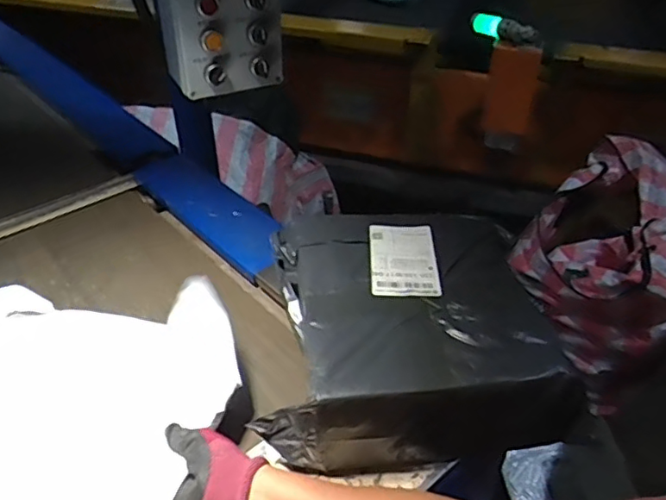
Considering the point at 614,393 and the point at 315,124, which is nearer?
the point at 614,393

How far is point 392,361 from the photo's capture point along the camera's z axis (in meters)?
0.55

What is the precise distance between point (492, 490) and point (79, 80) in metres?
1.27

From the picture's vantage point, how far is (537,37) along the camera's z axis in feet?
5.61

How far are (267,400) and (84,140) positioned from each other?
2.675ft

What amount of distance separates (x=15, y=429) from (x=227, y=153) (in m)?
1.12

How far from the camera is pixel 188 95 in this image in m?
0.81

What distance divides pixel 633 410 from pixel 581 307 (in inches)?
13.49

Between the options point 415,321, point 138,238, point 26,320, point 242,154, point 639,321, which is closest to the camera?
point 415,321

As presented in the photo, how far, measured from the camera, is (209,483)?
1.635 ft

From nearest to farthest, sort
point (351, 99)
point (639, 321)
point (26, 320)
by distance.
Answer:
point (26, 320), point (639, 321), point (351, 99)

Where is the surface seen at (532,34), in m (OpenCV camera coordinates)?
(0.588, -0.637, 1.696)

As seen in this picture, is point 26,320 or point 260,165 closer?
point 26,320

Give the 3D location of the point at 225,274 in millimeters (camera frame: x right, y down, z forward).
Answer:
(-166, 38, 891)

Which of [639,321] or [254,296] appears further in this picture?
[639,321]

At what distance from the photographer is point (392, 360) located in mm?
548

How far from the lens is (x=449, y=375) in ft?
1.76

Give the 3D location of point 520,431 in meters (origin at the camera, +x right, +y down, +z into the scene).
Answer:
(0.189, 0.183, 0.581)

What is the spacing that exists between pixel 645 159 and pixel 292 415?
1478 mm

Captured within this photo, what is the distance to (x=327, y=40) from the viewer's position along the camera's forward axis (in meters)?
1.87

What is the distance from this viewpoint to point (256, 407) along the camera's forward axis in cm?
69.1

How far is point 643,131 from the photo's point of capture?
1625 millimetres

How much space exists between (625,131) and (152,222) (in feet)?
4.37
